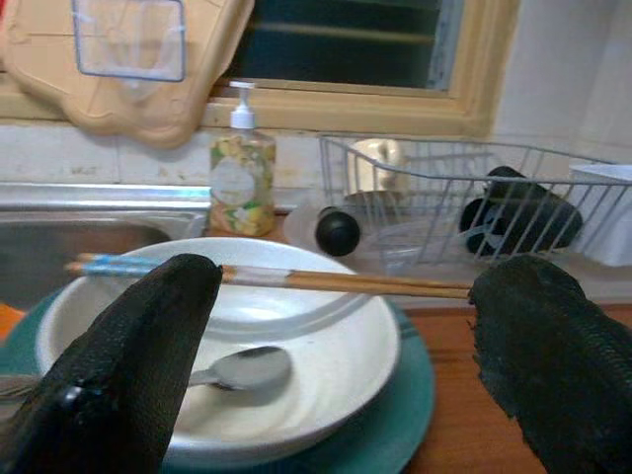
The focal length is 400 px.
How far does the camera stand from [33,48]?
20.23 inches

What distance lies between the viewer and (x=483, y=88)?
24.52 inches

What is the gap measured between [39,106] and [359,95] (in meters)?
0.470

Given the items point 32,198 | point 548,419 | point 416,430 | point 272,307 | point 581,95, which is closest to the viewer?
point 548,419

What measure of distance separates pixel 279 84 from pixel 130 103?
0.743 ft

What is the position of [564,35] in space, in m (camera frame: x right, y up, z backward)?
(0.380, 0.302, -0.604)

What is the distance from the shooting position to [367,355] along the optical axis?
196 millimetres

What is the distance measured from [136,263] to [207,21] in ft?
1.450

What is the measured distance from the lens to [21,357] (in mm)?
205

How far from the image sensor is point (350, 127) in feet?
1.994

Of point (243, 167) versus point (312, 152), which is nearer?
point (243, 167)

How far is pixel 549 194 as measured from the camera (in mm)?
379

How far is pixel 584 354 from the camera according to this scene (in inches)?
2.49

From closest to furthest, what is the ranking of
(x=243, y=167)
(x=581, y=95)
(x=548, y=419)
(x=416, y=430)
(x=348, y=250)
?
(x=548, y=419) → (x=416, y=430) → (x=348, y=250) → (x=243, y=167) → (x=581, y=95)

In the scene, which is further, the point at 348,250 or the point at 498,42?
the point at 498,42

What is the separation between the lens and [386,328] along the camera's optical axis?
197mm

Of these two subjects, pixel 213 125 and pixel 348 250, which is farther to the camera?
pixel 213 125

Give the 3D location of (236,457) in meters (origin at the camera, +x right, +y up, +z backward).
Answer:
(-0.027, -0.077, -0.135)

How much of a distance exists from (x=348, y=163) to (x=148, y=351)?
474 millimetres

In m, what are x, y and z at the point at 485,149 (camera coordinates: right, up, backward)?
(0.272, 0.133, -0.635)

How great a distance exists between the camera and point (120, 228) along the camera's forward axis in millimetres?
500

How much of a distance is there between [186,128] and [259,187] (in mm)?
171

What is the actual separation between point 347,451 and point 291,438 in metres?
0.060
